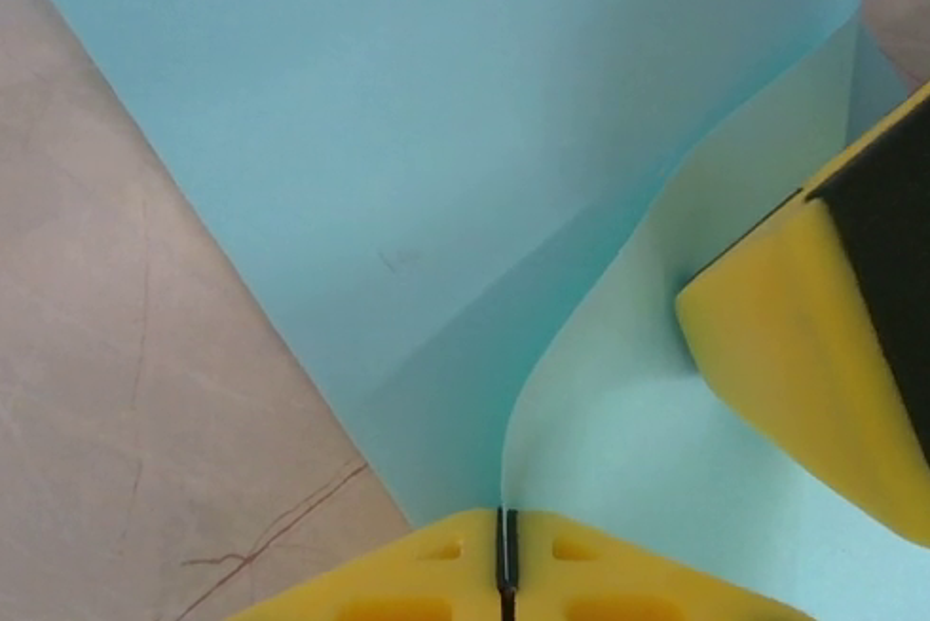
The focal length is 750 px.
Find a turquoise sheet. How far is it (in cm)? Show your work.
Position in the image: (422, 50)
Opposite edges: (312, 374), (856, 2)
Size in pixels = √((856 - 312)² + (374 - 2)²) = 659 px
Actual size ≈ 9.4 cm
Depth = focal length · actual size / size in pixels = 750 · 9.4 / 659 = 10.7 cm
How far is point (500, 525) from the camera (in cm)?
8.4
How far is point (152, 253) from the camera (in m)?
0.092
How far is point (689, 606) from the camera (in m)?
0.067
